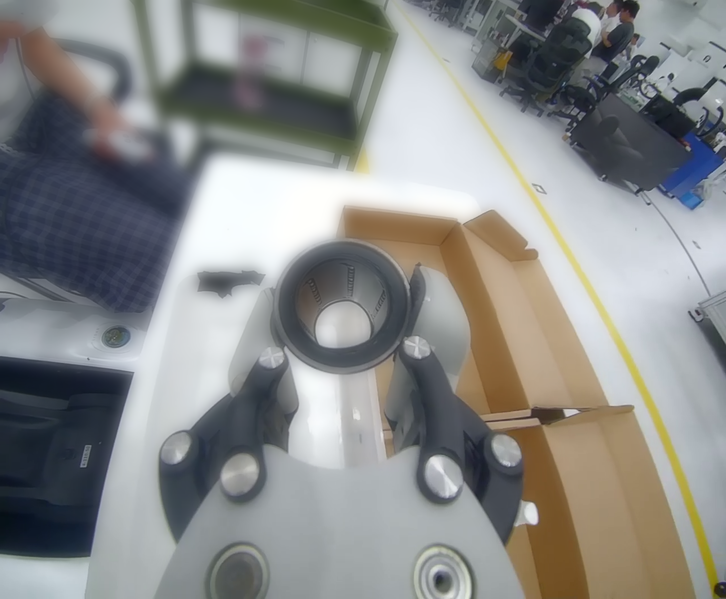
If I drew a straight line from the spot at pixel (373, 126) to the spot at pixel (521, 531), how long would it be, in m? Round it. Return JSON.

{"value_m": 2.1}

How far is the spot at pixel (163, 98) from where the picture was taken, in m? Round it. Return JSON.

{"value_m": 0.8}

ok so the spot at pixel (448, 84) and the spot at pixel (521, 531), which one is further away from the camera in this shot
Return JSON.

{"value": "spot at pixel (448, 84)"}

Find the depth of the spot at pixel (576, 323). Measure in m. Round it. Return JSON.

{"value_m": 1.3}

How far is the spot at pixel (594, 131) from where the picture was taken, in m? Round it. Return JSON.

{"value_m": 2.4}

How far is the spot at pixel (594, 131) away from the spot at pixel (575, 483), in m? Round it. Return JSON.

{"value_m": 3.5}

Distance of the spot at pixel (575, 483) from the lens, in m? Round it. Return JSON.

{"value_m": 0.3}

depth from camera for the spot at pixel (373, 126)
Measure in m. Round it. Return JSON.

{"value_m": 1.9}

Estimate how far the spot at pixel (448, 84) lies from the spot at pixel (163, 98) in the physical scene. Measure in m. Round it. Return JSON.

{"value_m": 3.0}

